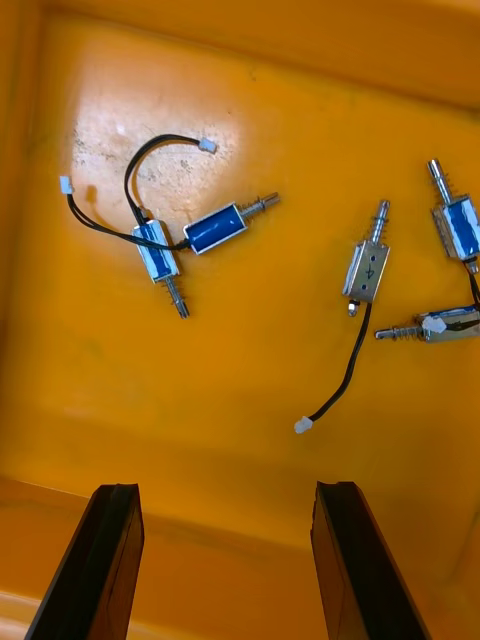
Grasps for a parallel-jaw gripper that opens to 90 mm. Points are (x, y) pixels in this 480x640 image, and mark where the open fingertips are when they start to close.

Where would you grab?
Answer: [[124, 266], [173, 205]]

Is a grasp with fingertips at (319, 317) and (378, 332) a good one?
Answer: No

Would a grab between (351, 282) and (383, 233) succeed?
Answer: No

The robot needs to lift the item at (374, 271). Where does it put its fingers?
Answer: [[332, 250], [398, 268]]

